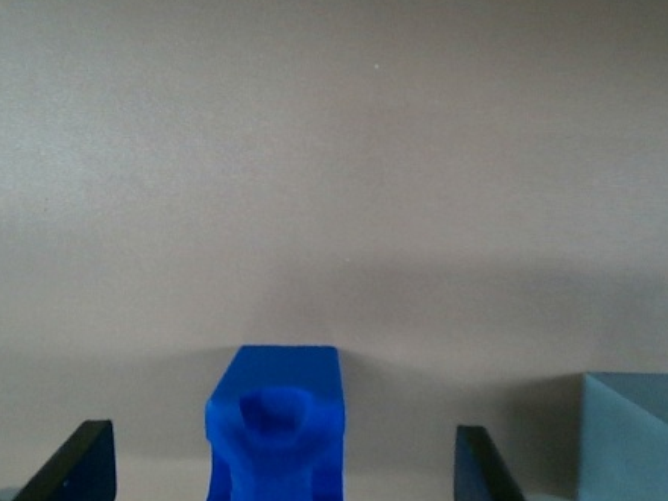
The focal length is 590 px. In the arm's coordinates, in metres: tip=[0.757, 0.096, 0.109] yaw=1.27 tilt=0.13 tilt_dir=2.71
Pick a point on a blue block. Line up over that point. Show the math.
Blue block: at (275, 407)
Going straight down, the gripper lands at: (303, 370)
Error right in the picture ≈ -0.009 m
Error up in the picture ≈ -0.009 m
Picture right, in the arm's axes = (cos(yaw), sin(yaw)) = (cos(1.27), sin(1.27)) = (0.296, 0.955)
Picture up, in the arm's axes = (-sin(yaw), cos(yaw)) = (-0.955, 0.296)
Move = error right · picture right + error up · picture up = -0.009 · (0.296, 0.955) + (-0.009) · (-0.955, 0.296) = (0.006, -0.011) m
Goal = tip + move = (0.757, 0.096) + (0.006, -0.011) = (0.763, 0.085) m
Distance to move = √(0.006² + (-0.011)²) = 0.013 m
Lined up to begin with (within 0.02 m)? 0.013 < 0.02, so yes
